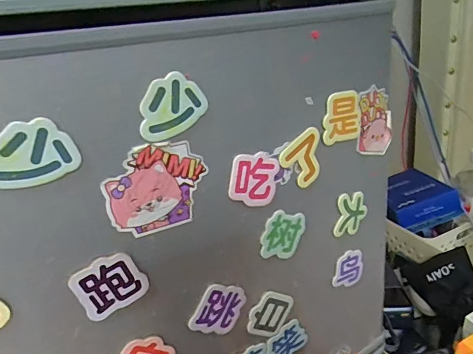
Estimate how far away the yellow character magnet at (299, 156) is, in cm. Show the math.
Endpoints: (307, 128), (307, 187)
True size ≈ 3.8 cm
Apparent size = 187 − 128 = 59 px
Focal length ≈ 410 px
Depth = focal length × true size ÷ apparent size = 410 × 3.8 ÷ 59 = 26.4 cm
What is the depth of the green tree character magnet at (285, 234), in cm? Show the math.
Endpoints: (281, 209), (281, 259)
True size ≈ 3.3 cm
Apparent size = 259 − 209 = 50 px
Depth = focal length × true size ÷ apparent size = 410 × 3.3 ÷ 50 = 27.1 cm
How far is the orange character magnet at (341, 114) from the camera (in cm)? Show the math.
Endpoints: (341, 91), (341, 142)
True size ≈ 3.4 cm
Apparent size = 142 − 91 = 51 px
Depth = focal length × true size ÷ apparent size = 410 × 3.4 ÷ 51 = 27.3 cm
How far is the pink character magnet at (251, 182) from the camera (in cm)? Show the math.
Endpoints: (258, 152), (258, 206)
True size ≈ 3.3 cm
Apparent size = 206 − 152 = 54 px
Depth = focal length × true size ÷ apparent size = 410 × 3.3 ÷ 54 = 25.1 cm
